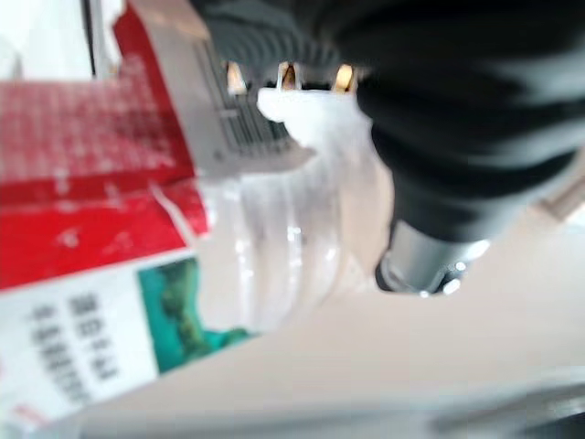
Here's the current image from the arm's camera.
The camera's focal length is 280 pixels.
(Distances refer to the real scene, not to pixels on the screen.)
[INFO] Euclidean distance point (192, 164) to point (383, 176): 2.5 inches
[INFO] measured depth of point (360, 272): 3.9 inches
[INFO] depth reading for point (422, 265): 3.3 inches
